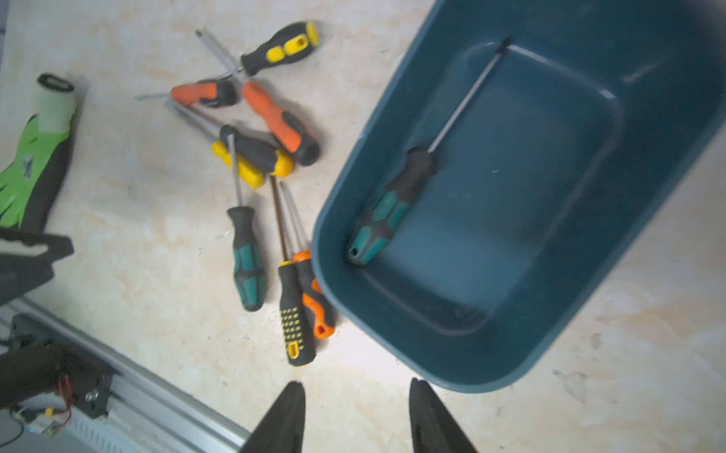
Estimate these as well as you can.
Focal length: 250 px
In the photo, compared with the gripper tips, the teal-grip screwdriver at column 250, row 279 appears higher.
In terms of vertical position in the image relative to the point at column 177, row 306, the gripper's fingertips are further down.
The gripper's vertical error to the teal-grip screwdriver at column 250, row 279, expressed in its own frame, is 5.6 centimeters down.
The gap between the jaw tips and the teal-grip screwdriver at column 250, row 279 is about 18.8 centimeters.
